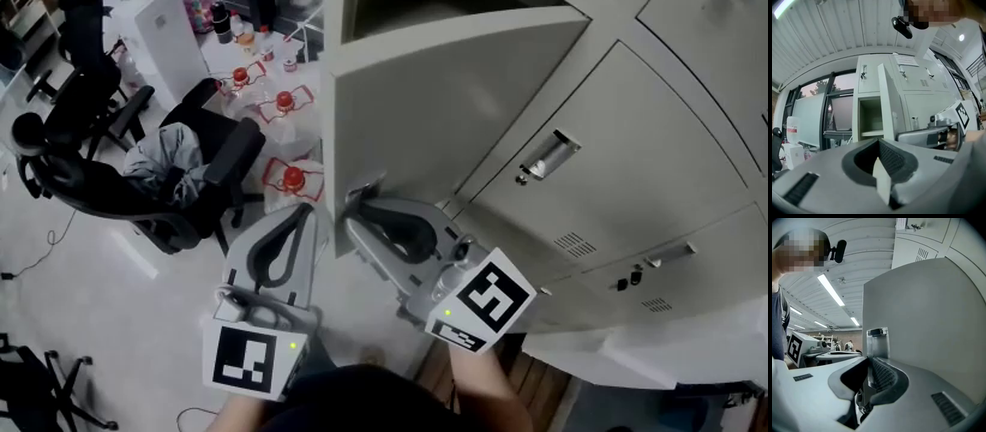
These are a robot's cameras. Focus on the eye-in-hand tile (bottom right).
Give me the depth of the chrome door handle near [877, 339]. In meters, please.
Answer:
0.11 m
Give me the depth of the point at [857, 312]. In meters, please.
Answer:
3.03 m
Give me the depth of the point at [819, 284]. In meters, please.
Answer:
1.24 m
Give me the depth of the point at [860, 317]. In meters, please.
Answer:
3.68 m
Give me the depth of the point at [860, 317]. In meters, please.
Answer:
3.65 m
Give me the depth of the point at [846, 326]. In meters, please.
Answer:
4.63 m
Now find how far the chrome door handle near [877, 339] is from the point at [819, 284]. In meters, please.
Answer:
2.47 m
